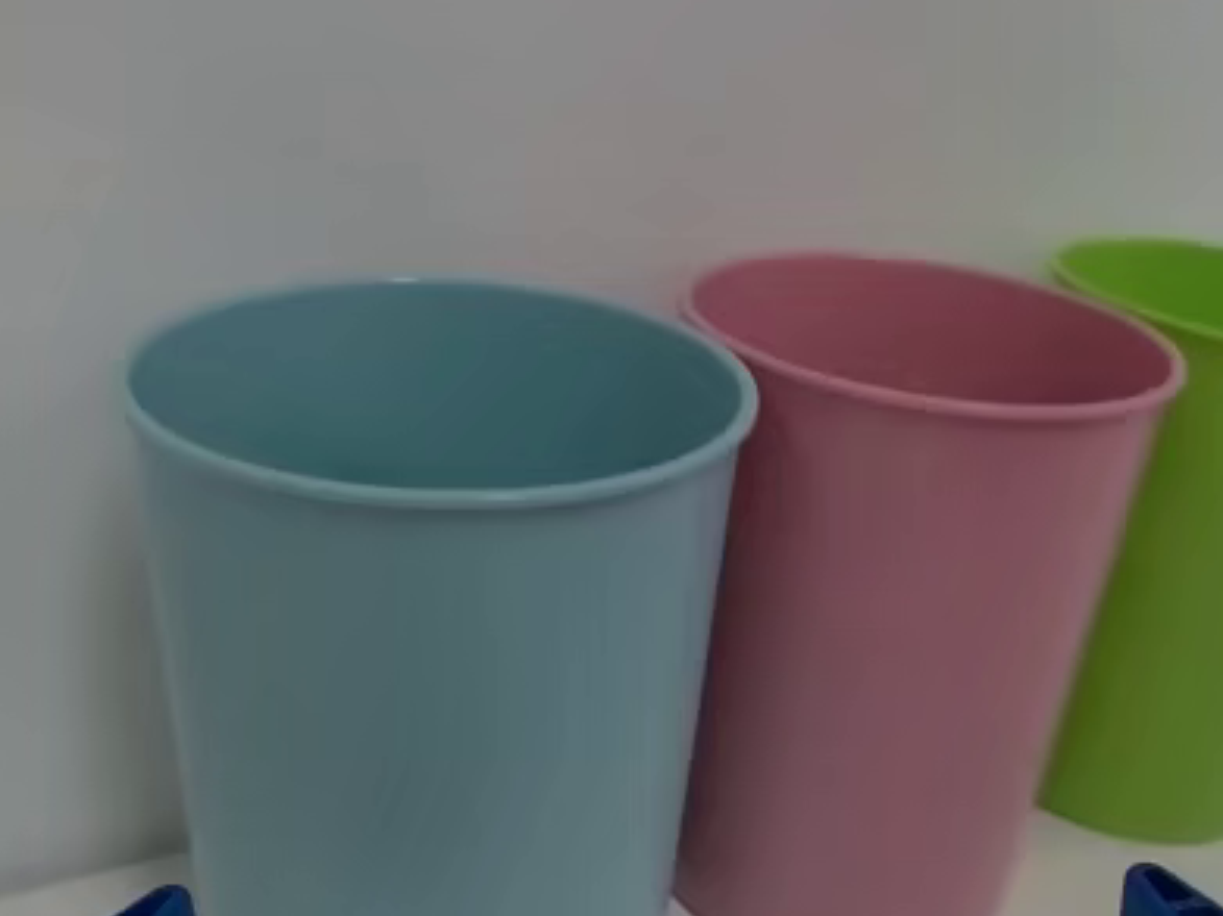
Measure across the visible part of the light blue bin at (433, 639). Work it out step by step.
Physical size ~ 13.5 cm
Opposite edges: (176, 715), (692, 715)
Size in pixels = 692 - 176 = 516 px
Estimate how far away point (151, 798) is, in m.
0.45
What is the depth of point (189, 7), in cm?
34.2
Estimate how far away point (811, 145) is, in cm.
45.9
